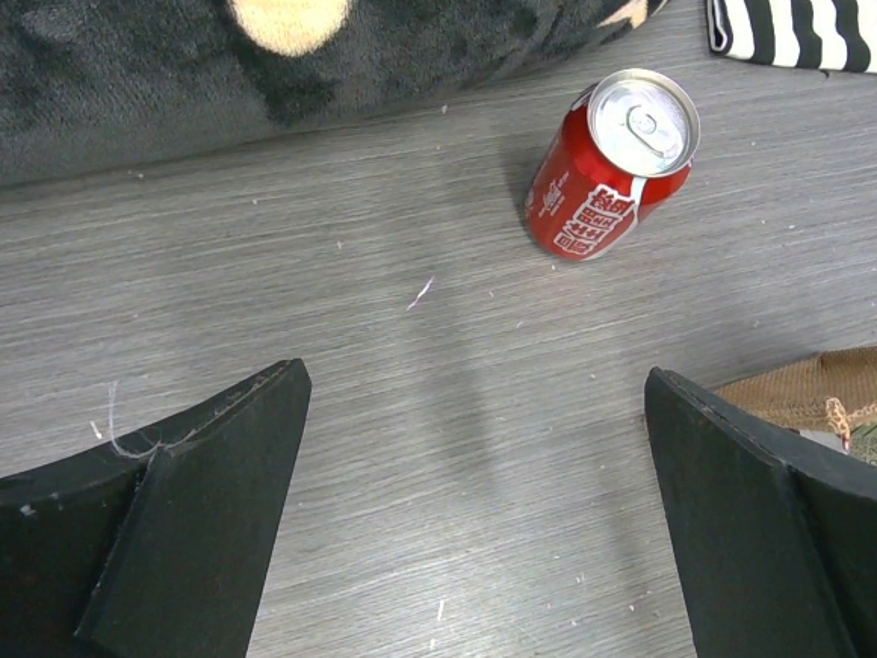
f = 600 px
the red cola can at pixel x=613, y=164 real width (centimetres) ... 6
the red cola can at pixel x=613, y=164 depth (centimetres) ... 26
